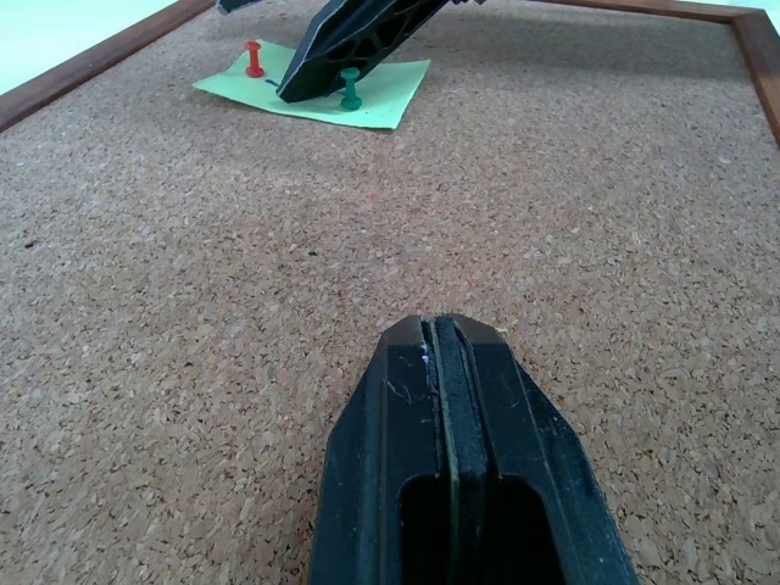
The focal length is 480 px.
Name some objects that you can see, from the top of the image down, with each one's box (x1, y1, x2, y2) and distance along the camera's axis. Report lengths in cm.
cork board: [0, 0, 780, 585], 12.2 cm
green paper note: [194, 40, 429, 129], 18.9 cm
red push pin: [245, 40, 264, 78], 19.0 cm
green push pin: [340, 67, 362, 111], 18.0 cm

